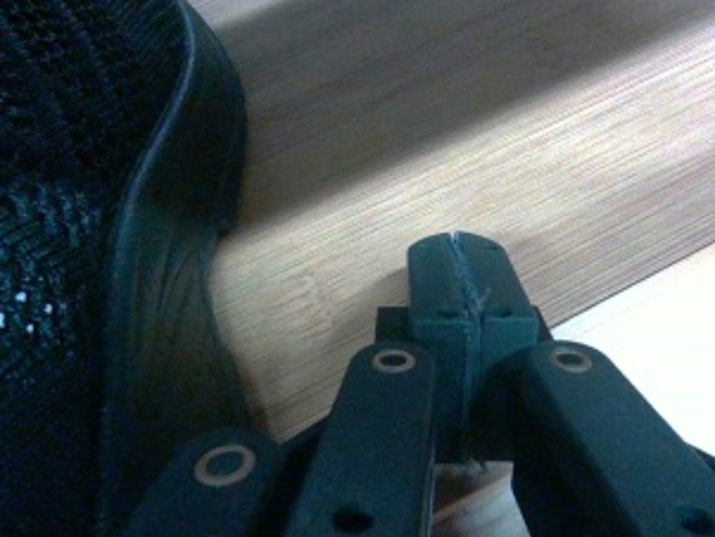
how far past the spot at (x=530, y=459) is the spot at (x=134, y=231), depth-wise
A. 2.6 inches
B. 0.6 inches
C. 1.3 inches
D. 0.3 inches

C

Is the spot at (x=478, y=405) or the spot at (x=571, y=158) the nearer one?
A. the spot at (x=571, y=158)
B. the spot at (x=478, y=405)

B

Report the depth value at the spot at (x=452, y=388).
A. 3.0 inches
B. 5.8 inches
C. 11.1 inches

A

